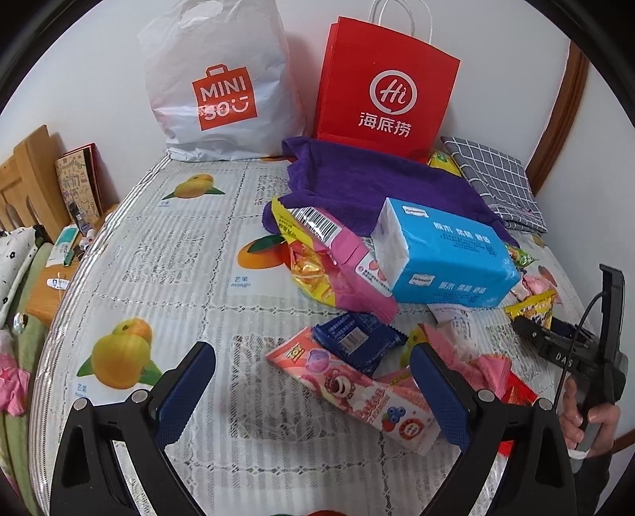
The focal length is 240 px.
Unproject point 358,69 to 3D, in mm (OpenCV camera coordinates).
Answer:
(71, -319, 273)

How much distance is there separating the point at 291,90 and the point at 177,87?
0.589 feet

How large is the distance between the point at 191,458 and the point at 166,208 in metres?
0.268

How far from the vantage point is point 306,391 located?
14.9cm

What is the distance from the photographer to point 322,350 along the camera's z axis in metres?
0.147

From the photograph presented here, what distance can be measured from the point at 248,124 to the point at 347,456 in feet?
1.324

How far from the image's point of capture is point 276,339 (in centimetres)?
17.2

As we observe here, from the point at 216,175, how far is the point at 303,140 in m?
0.147

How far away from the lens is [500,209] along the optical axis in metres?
0.359

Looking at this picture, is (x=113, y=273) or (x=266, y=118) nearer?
(x=113, y=273)

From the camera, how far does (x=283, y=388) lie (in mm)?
149

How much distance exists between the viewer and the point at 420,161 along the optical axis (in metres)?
0.405

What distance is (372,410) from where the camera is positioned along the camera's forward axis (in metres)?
0.120

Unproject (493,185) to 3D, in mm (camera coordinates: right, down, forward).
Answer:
(407, -204, 411)

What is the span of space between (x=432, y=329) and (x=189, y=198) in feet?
0.982

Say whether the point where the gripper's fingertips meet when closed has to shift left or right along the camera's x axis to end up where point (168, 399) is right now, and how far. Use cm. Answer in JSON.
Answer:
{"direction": "left", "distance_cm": 4.9}

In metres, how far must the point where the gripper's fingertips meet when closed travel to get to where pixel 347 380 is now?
0.033

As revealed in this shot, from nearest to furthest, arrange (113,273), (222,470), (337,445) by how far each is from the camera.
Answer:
(222,470) < (337,445) < (113,273)

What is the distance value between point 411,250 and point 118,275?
0.265 meters

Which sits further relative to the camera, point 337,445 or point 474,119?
point 474,119

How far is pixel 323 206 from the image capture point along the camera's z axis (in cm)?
23.6

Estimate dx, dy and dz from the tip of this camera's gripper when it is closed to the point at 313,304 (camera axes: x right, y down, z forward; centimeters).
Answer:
(0.1, -1.1, 6.7)

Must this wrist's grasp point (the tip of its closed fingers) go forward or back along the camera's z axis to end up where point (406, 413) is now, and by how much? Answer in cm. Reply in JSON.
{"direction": "back", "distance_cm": 1.8}

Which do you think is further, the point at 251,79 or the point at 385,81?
the point at 385,81

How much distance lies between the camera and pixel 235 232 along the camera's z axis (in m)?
0.241

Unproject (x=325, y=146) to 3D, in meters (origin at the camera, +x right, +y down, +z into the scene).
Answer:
(0.022, -0.217, 0.371)

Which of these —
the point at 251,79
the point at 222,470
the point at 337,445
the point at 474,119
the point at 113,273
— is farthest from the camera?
the point at 474,119
